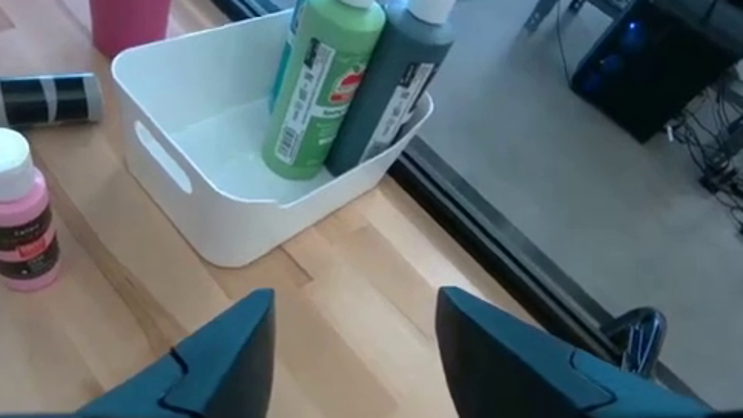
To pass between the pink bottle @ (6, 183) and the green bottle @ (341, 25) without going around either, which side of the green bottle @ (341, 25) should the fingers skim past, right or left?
Left
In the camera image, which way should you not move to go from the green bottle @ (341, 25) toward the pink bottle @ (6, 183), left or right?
Right
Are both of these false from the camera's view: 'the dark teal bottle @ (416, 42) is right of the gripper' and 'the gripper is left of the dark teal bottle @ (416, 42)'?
No
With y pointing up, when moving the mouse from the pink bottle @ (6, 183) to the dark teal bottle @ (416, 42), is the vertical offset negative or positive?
Positive
